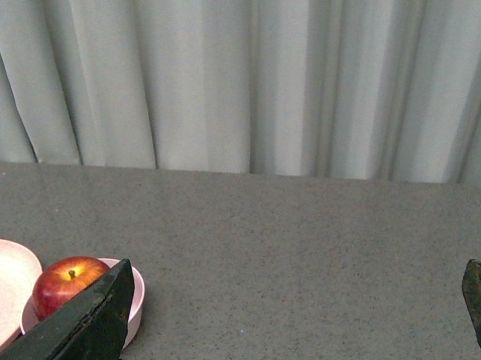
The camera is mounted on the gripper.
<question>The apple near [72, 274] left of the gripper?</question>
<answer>yes</answer>
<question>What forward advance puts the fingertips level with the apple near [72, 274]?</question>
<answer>0.204 metres ahead.</answer>
